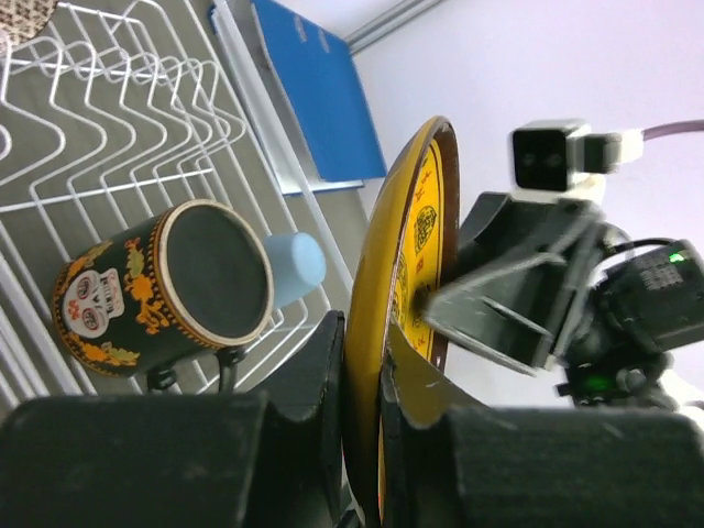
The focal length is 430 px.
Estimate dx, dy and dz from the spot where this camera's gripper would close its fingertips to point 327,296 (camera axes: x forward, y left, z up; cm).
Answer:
(50.3, 4.7, -2.9)

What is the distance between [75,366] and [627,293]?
389 millimetres

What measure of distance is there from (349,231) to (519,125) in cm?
36.2

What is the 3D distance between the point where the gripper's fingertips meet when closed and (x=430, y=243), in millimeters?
71

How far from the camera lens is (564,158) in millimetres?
270

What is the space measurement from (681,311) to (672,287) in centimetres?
1.6

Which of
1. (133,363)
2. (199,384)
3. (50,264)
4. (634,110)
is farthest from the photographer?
(634,110)

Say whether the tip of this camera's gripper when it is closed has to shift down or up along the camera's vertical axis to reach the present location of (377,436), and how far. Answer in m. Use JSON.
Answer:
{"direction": "down", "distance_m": 0.018}

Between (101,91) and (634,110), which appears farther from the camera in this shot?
(634,110)

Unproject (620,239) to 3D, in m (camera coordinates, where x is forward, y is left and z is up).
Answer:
(0.260, -0.161, 0.016)

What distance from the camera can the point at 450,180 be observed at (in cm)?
19.7

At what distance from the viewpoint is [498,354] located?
0.720 ft

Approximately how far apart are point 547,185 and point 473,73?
0.59m

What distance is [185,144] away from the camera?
48.2 cm

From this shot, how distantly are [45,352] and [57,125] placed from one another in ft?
0.63

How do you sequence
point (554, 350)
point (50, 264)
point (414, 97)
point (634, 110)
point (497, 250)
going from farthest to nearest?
point (414, 97)
point (634, 110)
point (50, 264)
point (497, 250)
point (554, 350)

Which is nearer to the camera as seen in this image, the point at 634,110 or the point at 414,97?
the point at 634,110

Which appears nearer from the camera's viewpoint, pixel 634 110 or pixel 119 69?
pixel 119 69

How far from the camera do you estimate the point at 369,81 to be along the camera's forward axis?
0.88 m

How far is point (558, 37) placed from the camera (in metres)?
0.73

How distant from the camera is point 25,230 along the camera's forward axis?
310 mm

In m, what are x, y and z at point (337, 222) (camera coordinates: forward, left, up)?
(0.755, 0.036, 0.074)

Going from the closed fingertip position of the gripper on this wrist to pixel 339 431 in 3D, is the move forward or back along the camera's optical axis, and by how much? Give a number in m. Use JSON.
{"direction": "back", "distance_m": 0.046}

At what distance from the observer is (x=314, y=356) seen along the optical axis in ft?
0.33

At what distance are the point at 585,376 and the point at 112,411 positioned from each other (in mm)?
356

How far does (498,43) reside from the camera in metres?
0.77

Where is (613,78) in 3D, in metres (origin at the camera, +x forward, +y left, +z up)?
(0.701, -0.422, 0.307)
